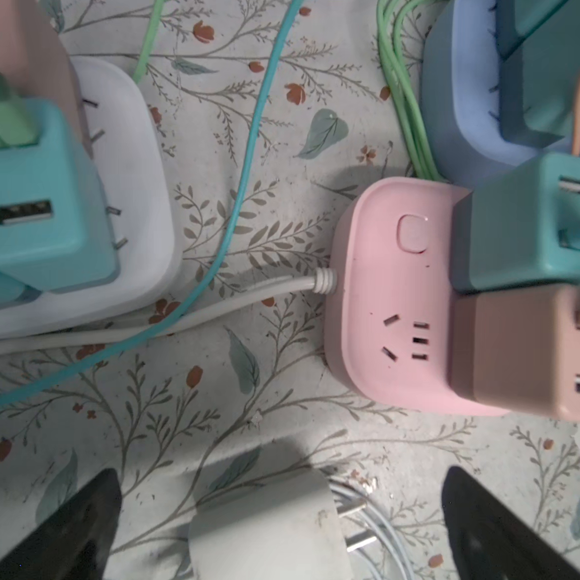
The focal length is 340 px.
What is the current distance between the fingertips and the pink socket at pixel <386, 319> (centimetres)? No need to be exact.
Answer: 8
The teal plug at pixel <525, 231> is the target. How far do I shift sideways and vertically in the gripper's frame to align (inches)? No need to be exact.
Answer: right by 3; up by 2
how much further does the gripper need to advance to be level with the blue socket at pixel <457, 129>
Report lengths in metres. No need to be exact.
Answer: 0.12
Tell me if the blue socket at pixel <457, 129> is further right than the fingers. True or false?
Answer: true
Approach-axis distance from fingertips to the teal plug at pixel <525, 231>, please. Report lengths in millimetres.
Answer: 48
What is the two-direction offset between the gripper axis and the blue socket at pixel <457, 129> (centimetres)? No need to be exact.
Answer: right by 9; up by 8
